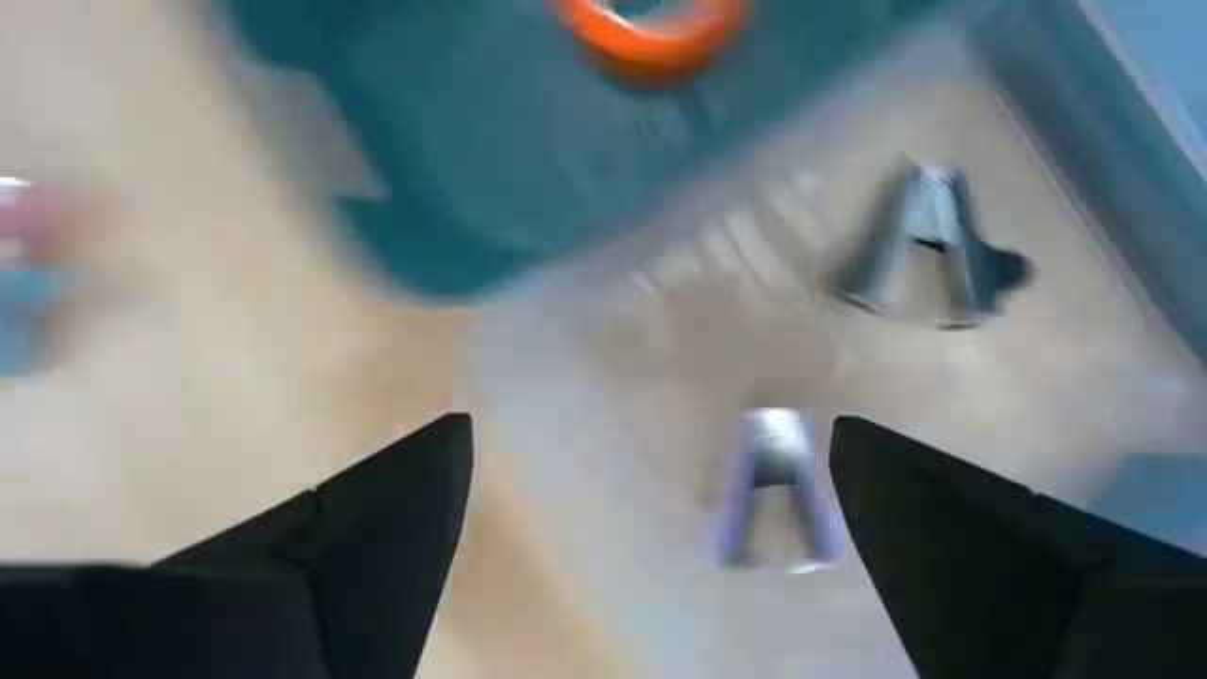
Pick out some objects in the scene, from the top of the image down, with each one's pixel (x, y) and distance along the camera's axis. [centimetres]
1. orange ring: [676, 48]; 20.6 cm
2. teal plastic tray: [498, 149]; 23.7 cm
3. gray metal clip: [930, 206]; 21.4 cm
4. purple metal clip: [776, 442]; 23.0 cm

